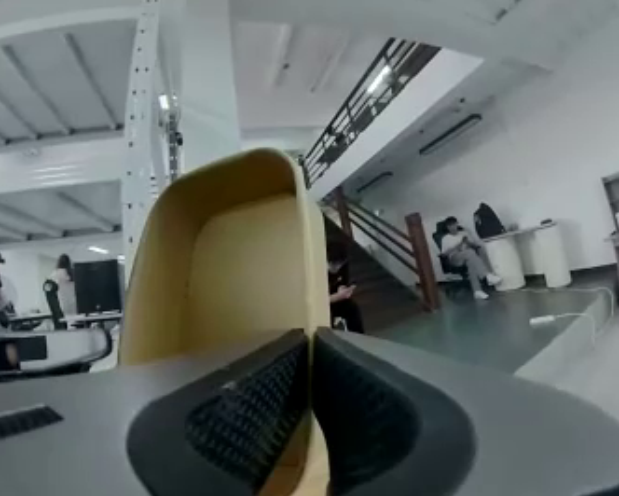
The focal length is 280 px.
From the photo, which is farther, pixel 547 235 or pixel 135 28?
pixel 547 235

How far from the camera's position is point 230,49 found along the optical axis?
1.074m

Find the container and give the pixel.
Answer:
(220, 252)

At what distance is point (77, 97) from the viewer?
0.776 m

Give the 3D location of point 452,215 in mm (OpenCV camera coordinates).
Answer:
(2566, -522, 4752)

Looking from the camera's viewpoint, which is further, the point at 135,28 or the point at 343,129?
the point at 343,129

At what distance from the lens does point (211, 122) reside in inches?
40.32

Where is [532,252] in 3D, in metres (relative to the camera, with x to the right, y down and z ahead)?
(3.205, 0.188, 3.511)

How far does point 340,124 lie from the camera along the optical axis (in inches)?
225.22

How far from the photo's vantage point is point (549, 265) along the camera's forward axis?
2.943 m

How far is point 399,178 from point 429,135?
1.467 metres

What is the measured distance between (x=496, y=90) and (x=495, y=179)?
1.350m

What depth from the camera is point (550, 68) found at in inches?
91.66

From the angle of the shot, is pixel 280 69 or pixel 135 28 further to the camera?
pixel 280 69

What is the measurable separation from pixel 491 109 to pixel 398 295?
3175 millimetres

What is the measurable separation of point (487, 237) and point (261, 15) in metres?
3.893

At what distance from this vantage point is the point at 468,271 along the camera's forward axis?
3.931 metres

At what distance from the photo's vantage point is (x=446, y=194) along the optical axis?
187.72 inches
